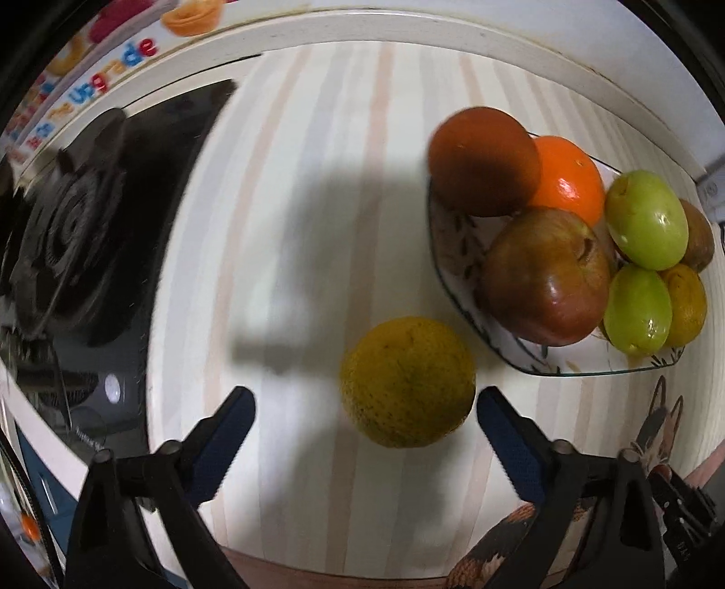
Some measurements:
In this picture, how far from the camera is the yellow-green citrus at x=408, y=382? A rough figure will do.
The depth of the yellow-green citrus at x=408, y=382 is 0.10 metres.
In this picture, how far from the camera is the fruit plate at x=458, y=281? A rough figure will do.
The depth of the fruit plate at x=458, y=281 is 0.13 metres.
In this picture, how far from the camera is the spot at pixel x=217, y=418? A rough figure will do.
The depth of the spot at pixel x=217, y=418 is 0.08 metres.
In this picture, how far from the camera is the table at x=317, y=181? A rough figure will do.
The depth of the table at x=317, y=181 is 0.17 metres.
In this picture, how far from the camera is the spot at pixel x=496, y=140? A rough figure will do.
The depth of the spot at pixel x=496, y=140 is 0.09 metres.
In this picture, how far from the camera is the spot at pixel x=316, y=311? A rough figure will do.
The depth of the spot at pixel x=316, y=311 is 0.15 metres.
